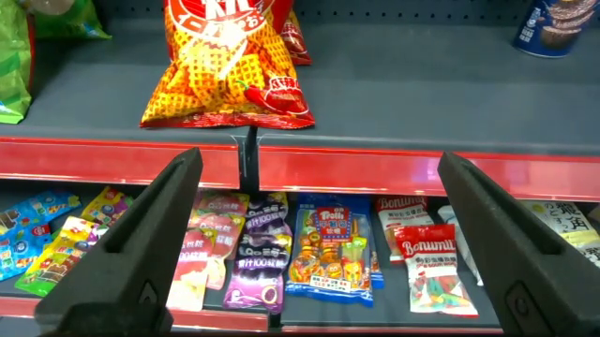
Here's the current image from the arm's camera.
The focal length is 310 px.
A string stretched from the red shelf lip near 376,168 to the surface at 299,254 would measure 373 mm.
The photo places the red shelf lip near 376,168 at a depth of 263 mm.
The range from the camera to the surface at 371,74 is 354 mm.
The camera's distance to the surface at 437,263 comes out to 591 mm.
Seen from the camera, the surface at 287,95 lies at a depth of 264 mm.
